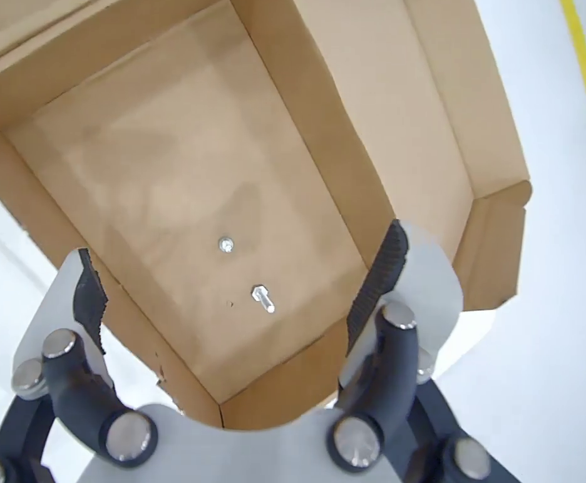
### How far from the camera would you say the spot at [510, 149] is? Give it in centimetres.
38 centimetres.

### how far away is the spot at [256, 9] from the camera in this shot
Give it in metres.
0.21 metres.

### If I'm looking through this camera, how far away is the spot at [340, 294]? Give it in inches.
13 inches.

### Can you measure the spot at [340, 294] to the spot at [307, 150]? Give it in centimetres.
15 centimetres.

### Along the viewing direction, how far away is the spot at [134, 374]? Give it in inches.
10 inches.

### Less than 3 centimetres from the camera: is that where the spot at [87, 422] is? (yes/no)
No.

